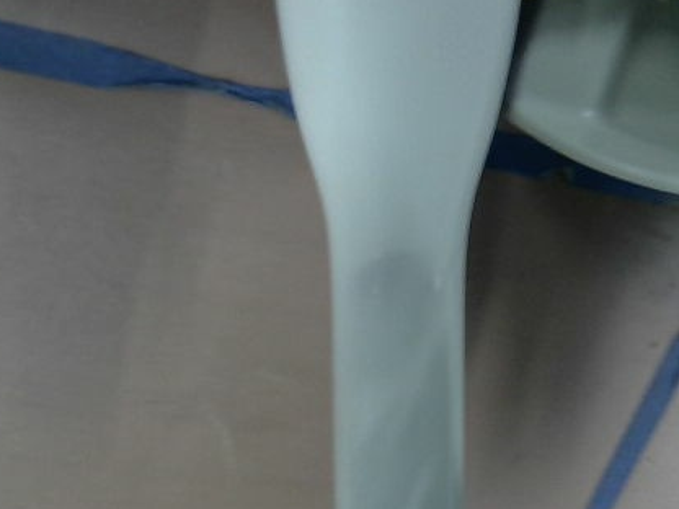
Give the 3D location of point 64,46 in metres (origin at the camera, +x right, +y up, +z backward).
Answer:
(-0.060, 0.045, -0.168)

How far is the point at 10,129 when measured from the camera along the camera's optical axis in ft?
0.57

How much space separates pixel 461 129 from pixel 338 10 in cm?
2.8

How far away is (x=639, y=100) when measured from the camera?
0.602ft

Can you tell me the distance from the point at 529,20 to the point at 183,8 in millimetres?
77

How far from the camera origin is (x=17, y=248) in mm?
185

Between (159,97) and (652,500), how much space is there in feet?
0.74

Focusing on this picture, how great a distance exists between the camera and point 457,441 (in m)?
0.14

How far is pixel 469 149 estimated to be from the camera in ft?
0.43

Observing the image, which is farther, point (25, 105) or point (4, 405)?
point (4, 405)

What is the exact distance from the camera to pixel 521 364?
233 millimetres

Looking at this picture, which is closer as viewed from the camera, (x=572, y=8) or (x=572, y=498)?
(x=572, y=8)

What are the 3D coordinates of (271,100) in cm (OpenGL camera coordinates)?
(-1.6, 3.7, -18.2)

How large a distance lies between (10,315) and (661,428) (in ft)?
0.69

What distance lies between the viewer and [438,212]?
5.13 inches

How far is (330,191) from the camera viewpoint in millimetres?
134

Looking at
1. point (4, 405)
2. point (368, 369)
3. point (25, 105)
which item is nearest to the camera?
point (368, 369)

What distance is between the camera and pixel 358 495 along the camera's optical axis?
0.442 ft

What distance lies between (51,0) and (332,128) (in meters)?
0.08

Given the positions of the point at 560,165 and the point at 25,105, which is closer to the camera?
the point at 25,105

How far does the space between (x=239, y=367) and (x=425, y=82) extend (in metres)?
0.11

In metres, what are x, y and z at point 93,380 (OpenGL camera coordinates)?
(-0.067, -0.034, -0.205)

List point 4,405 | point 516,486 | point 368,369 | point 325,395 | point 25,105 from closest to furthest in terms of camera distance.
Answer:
point 368,369 < point 25,105 < point 4,405 < point 325,395 < point 516,486
